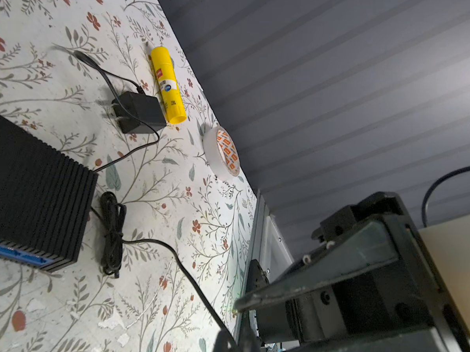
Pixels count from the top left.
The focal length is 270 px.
To be level with the black power adapter at 141,104, the gripper must still advance 230 mm.
The left/right gap between the gripper fingers and the yellow glue stick measures 97 mm left.
Compared with the fingertips, the black power adapter at 141,104 sits off to the side by 95 mm left.
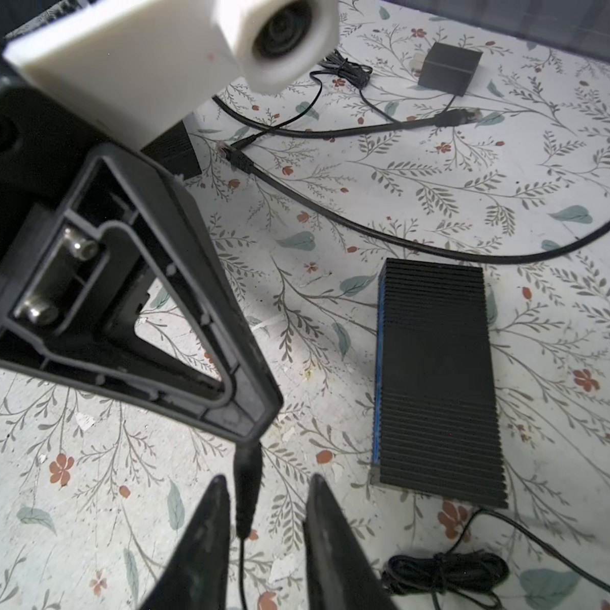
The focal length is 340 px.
To be level with the black ribbed rectangular switch box at 436,420, the gripper must still advance 85 mm.
The left/right gap between the gripper fingers and the black ribbed rectangular switch box at 436,420 measures 100 mm right.
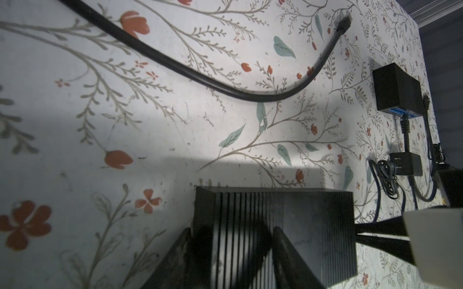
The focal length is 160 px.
To be level with the power adapter at 407,160, the gripper must still advance 152 mm.
The left/right gap between the gripper fingers and the power adapter at 407,160 measures 280 mm right.
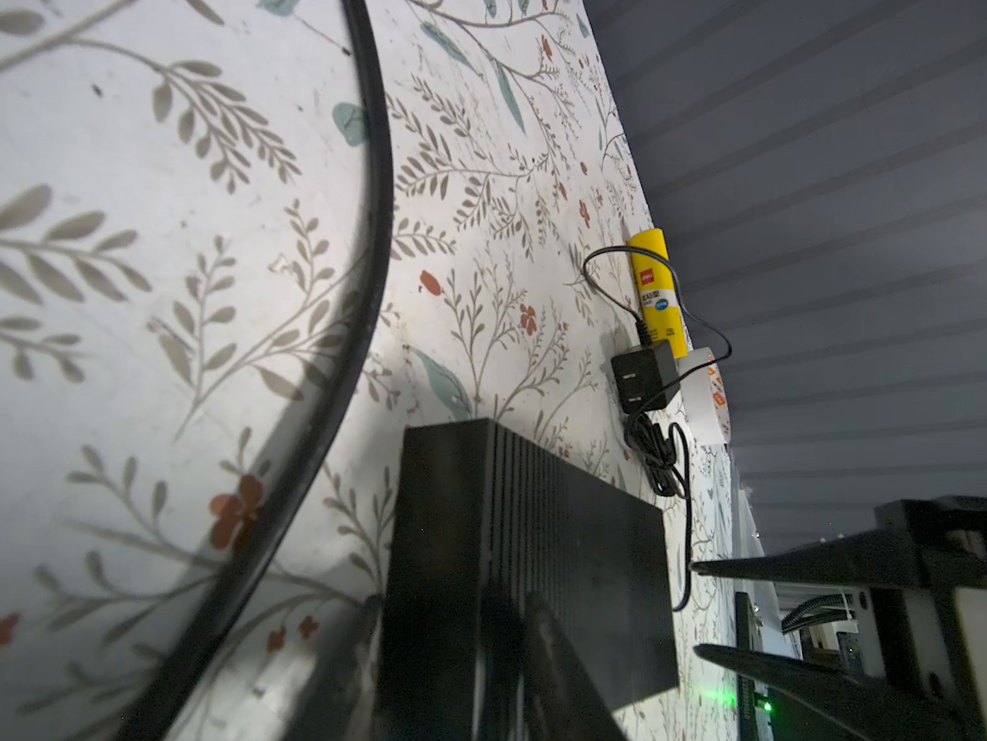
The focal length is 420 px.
To be level with the black adapter, the gripper must still advance 164 mm.
The left/right gap between the gripper fingers and the yellow glue stick measures 163 mm right.
